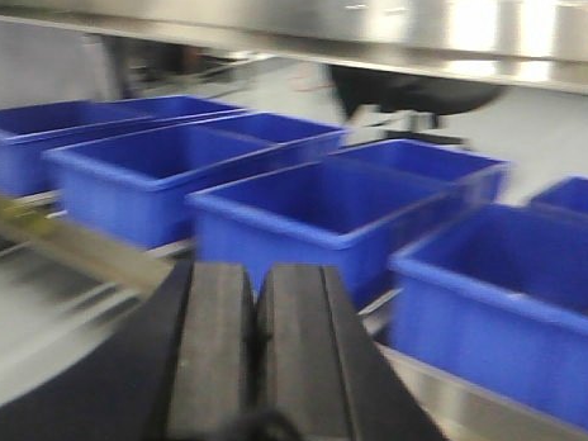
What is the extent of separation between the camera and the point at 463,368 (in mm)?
990

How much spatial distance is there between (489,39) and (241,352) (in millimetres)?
731

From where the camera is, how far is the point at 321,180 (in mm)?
1468

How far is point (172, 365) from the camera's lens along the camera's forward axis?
88 mm

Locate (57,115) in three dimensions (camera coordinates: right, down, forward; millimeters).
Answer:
(-727, -321, 1854)

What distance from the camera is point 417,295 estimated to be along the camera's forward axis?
1012 millimetres

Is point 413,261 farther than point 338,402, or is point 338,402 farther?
point 413,261

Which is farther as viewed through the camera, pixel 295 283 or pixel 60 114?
pixel 60 114

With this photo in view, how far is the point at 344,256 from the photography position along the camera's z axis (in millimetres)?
1045

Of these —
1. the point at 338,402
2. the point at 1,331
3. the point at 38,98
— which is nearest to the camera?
the point at 338,402

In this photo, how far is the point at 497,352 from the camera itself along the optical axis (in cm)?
96.1

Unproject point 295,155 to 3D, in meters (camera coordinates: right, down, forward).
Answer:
(0.005, -0.168, 1.586)

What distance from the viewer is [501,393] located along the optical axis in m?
0.96

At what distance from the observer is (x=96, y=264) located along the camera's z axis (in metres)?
1.39

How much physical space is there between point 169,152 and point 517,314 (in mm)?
1031

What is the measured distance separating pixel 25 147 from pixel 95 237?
337 millimetres

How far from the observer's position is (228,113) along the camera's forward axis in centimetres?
191.9

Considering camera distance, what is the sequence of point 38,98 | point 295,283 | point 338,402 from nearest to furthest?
point 338,402
point 295,283
point 38,98

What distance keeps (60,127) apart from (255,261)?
39.73 inches

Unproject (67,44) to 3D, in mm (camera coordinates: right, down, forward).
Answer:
(-757, -588, 2005)

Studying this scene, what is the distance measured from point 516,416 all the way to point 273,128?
1.16 metres

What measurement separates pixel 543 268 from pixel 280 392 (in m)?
1.19

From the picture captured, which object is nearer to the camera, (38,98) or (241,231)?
(241,231)
